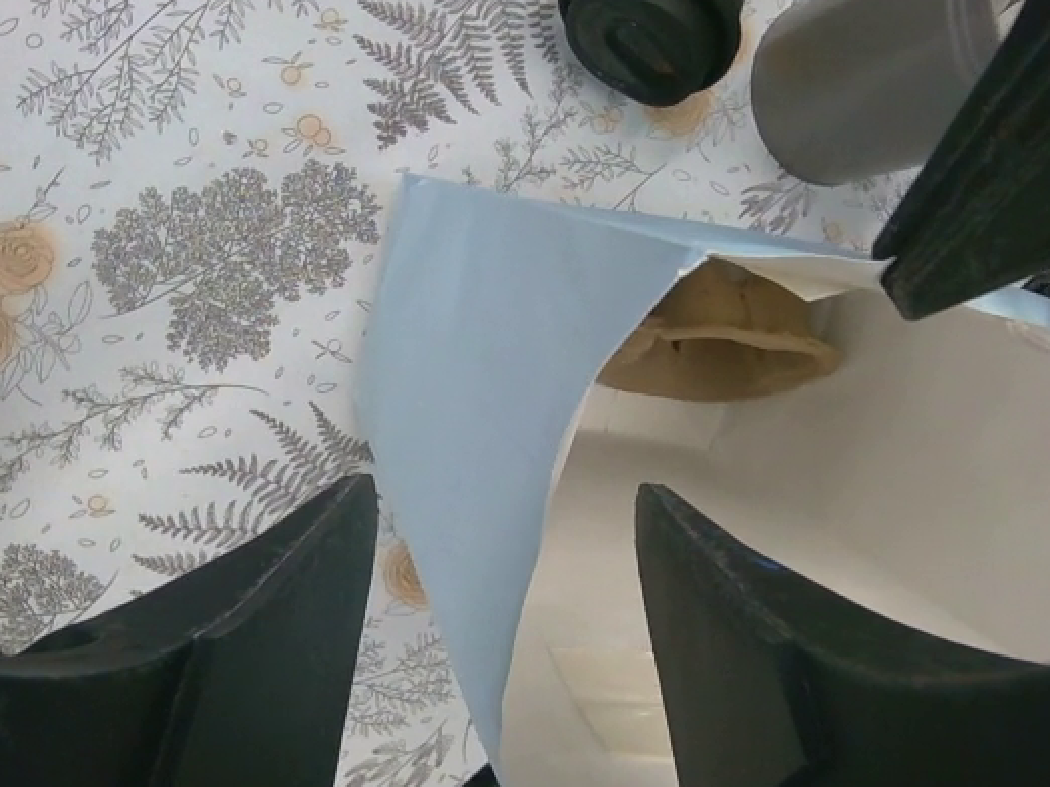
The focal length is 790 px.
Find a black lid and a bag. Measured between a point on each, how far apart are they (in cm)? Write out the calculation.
Black lid: at (653, 25), depth: about 34.9 cm
Bag: at (964, 480), depth: about 28.6 cm
Gap in the image plane: about 22.2 cm
Depth gap = 34.9 - 28.6 = 6.3 cm
Total distance = sqrt(gap in the image plane^2 + depth gap^2) = sqrt(22.2^2 + 6.3^2) = 23.1 cm
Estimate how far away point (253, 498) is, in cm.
38.6
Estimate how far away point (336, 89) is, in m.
0.38
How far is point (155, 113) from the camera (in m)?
0.35
